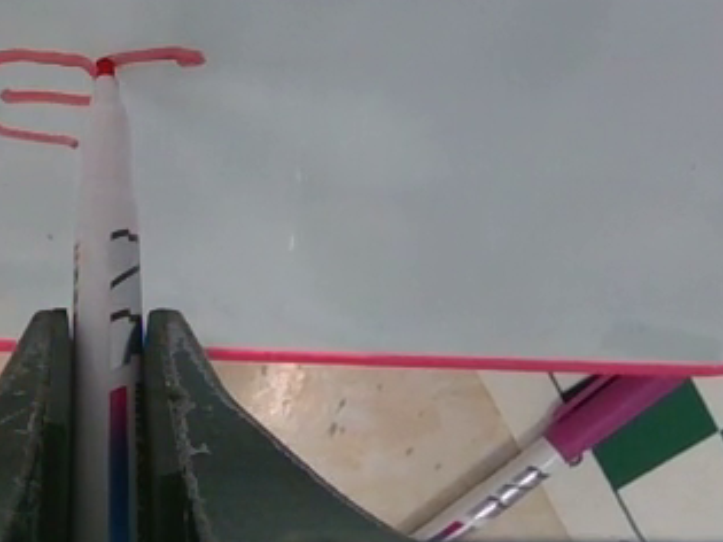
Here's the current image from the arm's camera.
the spot at (219, 494) depth from viewpoint (inches): 3.2
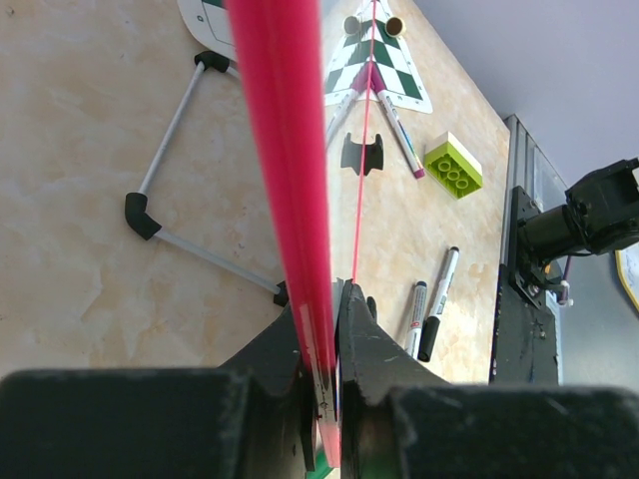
the spot at (37, 290) depth from viewpoint (inches): 7.5
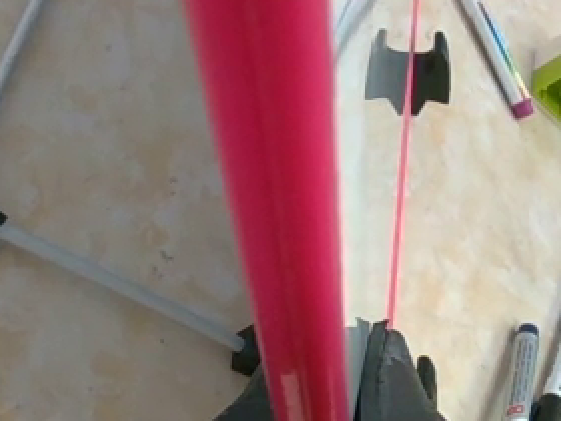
the spot at (456, 376) depth from viewpoint (inches): 13.1
